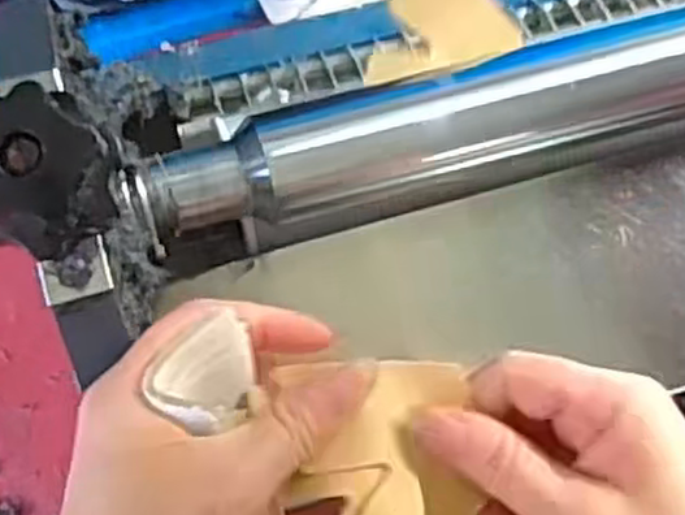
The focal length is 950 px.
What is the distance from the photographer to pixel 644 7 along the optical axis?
44.4cm

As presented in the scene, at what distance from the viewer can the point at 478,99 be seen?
1.167ft

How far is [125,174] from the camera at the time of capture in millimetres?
323

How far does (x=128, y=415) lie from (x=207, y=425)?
0.075 feet

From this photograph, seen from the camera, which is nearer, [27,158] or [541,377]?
[27,158]

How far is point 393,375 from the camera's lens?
303 millimetres

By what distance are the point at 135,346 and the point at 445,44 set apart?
178mm

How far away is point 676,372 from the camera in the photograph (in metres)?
0.439

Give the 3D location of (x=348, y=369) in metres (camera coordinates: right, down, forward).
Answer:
(0.002, 0.034, 0.289)

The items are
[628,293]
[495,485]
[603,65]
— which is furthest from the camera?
[628,293]

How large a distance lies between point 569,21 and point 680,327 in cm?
14.6

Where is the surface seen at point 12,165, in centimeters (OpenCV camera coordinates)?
(-8.2, -2.3, 23.1)

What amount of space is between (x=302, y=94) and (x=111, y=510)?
0.217 m

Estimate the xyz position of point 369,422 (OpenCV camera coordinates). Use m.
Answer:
(0.008, 0.051, 0.299)

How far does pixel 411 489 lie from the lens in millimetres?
297

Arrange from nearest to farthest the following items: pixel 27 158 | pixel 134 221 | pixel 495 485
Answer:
pixel 27 158, pixel 495 485, pixel 134 221

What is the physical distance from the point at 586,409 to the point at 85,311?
0.153 metres

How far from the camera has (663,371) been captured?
44.2 centimetres

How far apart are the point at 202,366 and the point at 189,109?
0.163m

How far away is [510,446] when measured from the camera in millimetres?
290

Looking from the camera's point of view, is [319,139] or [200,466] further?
[319,139]

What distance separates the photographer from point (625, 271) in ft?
1.447

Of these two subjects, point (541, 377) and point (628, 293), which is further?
point (628, 293)
